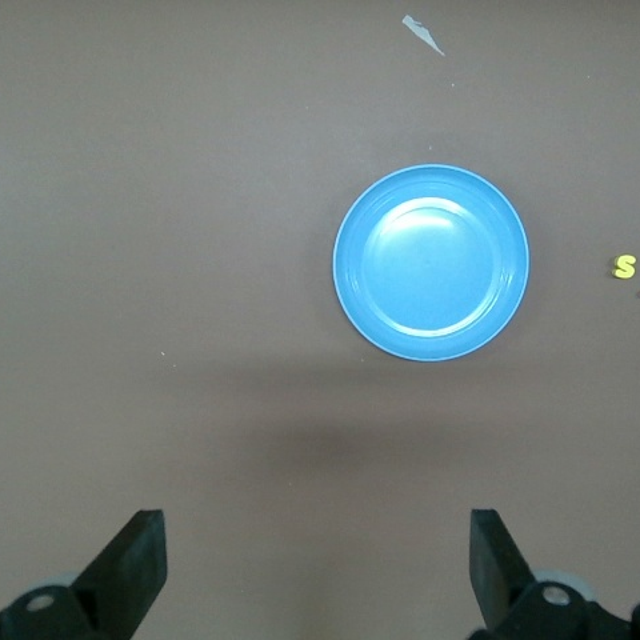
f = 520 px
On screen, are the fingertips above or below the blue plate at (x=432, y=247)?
Below.
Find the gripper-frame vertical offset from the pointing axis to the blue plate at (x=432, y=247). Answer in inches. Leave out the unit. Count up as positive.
+4.3
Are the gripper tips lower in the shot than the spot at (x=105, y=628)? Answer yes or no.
No.
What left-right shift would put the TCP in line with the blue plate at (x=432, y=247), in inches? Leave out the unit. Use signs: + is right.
+3.6
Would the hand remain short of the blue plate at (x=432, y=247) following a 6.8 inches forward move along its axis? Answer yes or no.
Yes.
